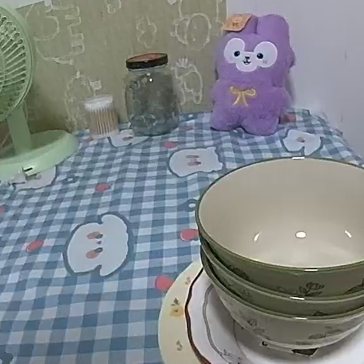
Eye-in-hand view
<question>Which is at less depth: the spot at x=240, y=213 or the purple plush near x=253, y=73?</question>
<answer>spot at x=240, y=213</answer>
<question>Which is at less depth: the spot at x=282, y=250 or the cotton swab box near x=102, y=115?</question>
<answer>spot at x=282, y=250</answer>
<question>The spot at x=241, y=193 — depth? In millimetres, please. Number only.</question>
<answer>265</answer>
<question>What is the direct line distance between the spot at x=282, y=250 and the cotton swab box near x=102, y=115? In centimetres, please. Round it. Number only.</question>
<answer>53</answer>
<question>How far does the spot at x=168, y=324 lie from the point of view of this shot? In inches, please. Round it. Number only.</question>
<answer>10</answer>
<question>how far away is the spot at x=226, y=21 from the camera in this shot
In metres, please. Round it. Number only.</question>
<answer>0.69</answer>
